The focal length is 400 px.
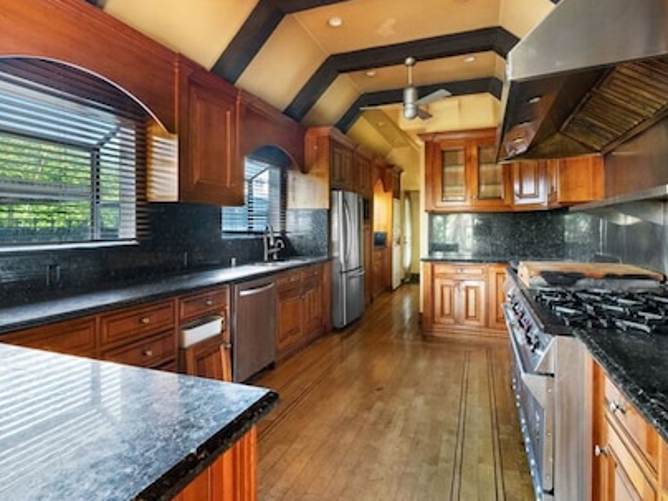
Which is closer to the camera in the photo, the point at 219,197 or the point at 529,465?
the point at 529,465

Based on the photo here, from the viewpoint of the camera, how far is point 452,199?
4644 millimetres

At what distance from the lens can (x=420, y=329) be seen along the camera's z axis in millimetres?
4867

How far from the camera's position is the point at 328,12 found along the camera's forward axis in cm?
322

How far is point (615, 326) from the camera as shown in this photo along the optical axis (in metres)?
1.45

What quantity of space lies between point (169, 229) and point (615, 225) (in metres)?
3.37

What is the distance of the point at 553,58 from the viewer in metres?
1.25

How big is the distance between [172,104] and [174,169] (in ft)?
1.42

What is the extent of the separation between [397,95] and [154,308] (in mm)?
4038

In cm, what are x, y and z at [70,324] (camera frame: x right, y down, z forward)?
(-116, 32, 180)

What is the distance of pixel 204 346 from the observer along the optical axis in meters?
2.68

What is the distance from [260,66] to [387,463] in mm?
3254

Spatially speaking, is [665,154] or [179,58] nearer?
[665,154]

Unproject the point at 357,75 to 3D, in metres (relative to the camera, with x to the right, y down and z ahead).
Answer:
(0.29, -2.11, 4.58)

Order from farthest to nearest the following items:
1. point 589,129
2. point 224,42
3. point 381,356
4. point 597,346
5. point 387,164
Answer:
1. point 387,164
2. point 381,356
3. point 224,42
4. point 589,129
5. point 597,346

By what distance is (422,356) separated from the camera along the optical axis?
155 inches

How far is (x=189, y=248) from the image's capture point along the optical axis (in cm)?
325

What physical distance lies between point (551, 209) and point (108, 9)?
14.2ft

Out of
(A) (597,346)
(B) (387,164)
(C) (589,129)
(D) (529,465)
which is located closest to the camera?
(A) (597,346)

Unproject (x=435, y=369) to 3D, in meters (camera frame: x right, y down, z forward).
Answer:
(0.90, 1.03, 3.58)

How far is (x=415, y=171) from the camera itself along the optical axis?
8.90 m

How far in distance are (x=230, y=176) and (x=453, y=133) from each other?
2.72m

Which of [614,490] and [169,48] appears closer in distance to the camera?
[614,490]
